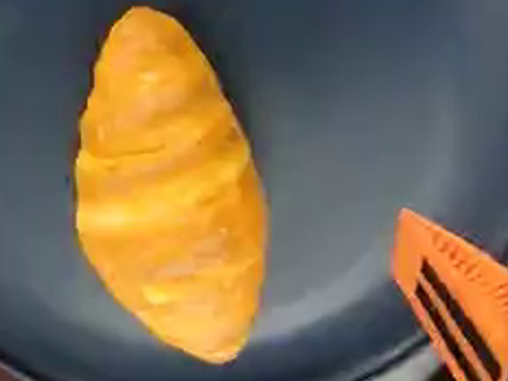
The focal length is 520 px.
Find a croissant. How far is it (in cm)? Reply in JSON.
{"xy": [171, 185], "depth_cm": 16.2}
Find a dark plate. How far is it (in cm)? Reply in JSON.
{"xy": [386, 20], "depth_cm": 18.4}
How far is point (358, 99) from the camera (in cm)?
19.6
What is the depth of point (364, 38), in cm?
18.7
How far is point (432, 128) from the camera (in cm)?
20.0
